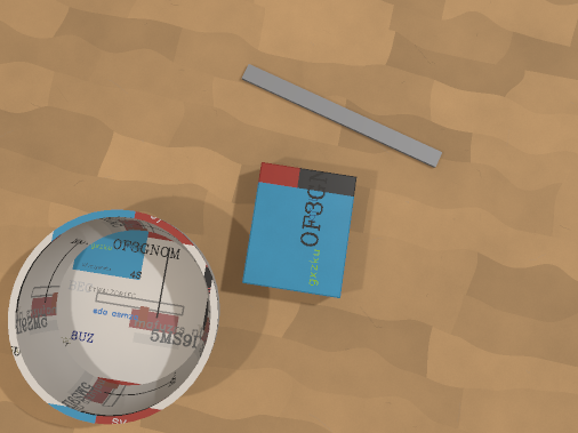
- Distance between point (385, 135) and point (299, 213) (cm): 8.5cm
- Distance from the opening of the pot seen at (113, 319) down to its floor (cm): 4.4cm
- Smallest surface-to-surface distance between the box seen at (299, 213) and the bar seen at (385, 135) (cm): 3.4cm
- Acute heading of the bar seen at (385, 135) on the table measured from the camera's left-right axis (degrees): 25°
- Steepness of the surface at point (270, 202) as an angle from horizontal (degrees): 0°
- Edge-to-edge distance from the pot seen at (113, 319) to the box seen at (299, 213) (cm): 1.5cm
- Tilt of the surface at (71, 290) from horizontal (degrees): 0°
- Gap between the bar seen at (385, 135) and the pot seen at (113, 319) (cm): 11.4cm
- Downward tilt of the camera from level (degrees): 86°
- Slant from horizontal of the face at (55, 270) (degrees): 77°
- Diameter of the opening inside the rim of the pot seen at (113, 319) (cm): 11.2cm
